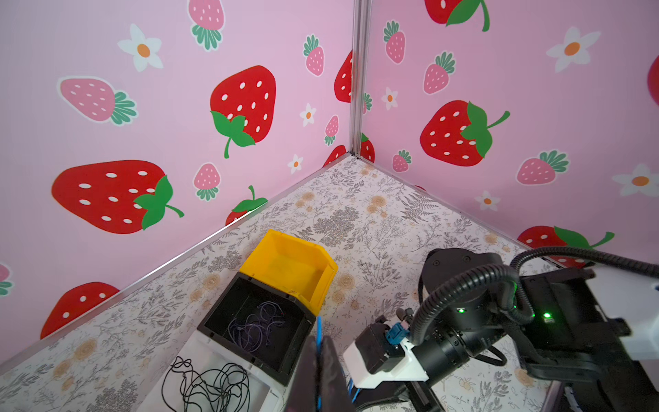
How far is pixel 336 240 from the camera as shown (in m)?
0.622

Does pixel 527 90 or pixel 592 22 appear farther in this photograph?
pixel 527 90

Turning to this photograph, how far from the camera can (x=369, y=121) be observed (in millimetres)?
825

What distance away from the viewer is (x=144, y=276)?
1.979 ft

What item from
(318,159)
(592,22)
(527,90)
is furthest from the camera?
(318,159)

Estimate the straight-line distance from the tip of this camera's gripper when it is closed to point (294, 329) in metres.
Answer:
0.418

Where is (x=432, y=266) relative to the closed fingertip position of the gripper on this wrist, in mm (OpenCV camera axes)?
(115, -3, 140)

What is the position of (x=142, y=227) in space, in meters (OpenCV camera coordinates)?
(-0.419, 0.025, 0.544)

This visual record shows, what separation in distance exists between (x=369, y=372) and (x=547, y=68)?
598 millimetres

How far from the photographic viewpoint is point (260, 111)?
0.602 metres

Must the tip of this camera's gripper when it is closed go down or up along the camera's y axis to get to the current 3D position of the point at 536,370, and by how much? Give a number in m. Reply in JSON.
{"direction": "down", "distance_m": 0.084}

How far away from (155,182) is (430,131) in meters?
0.728

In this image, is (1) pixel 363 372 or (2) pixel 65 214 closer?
(1) pixel 363 372

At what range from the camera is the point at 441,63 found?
0.563m

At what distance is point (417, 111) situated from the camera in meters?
0.668

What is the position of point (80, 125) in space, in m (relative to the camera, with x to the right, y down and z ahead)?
(-0.413, -0.147, 0.397)

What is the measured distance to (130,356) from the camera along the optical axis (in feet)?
1.522

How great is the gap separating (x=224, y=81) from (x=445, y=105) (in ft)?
1.807

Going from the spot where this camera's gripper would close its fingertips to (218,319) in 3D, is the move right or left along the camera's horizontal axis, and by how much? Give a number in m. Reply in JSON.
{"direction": "left", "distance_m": 0.199}

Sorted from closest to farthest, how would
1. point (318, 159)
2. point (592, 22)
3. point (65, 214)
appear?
point (592, 22) → point (65, 214) → point (318, 159)

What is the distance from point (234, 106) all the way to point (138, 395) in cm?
58.3

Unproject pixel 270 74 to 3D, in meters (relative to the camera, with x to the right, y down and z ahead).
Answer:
(-0.124, -0.330, 0.572)

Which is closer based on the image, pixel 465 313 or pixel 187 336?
pixel 465 313

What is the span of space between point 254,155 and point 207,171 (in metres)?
0.132

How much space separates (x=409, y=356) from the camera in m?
0.212

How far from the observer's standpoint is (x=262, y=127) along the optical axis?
2.064 ft

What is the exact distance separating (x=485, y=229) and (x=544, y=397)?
34.6 centimetres
